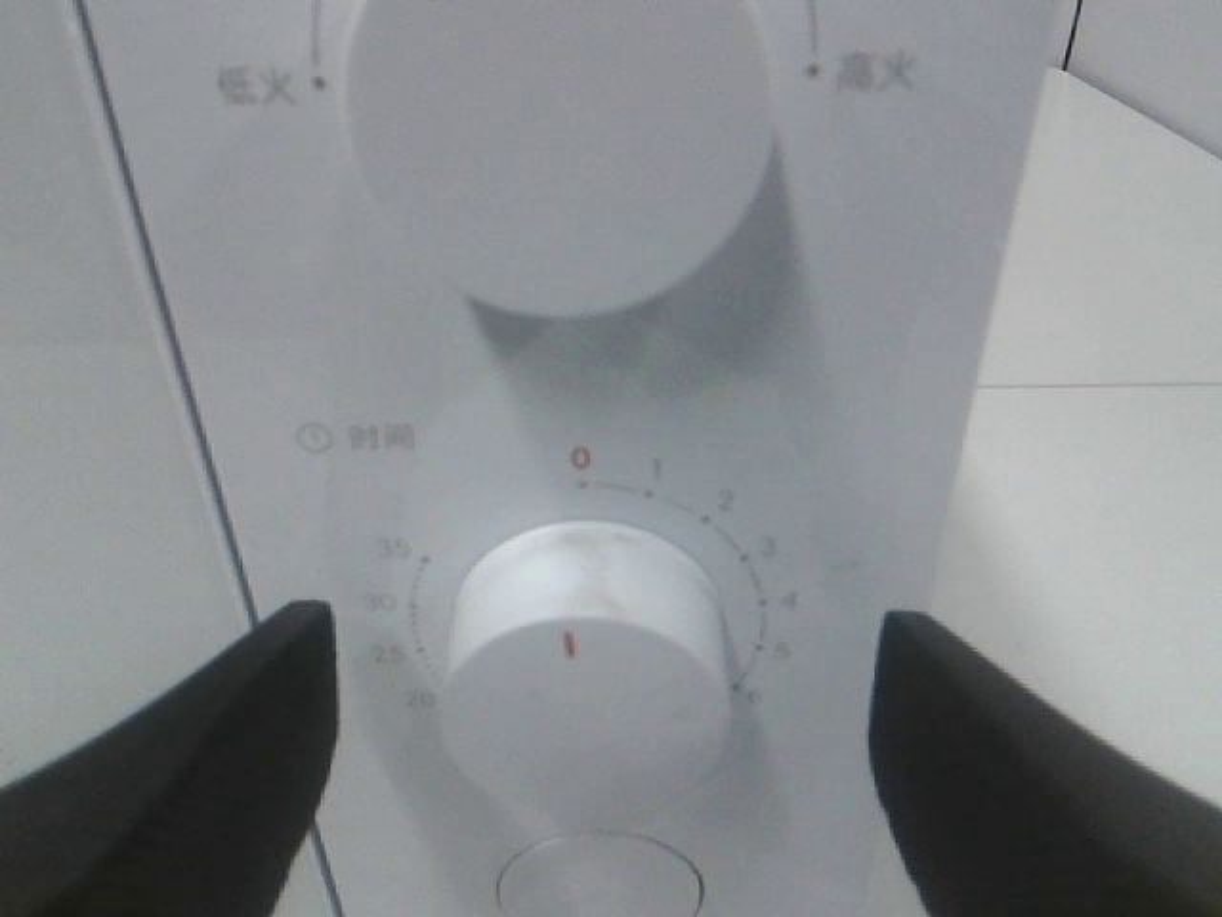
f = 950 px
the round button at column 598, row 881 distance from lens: 0.16 m
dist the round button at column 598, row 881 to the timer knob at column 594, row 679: 0.07 m
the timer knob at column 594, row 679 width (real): 0.03 m
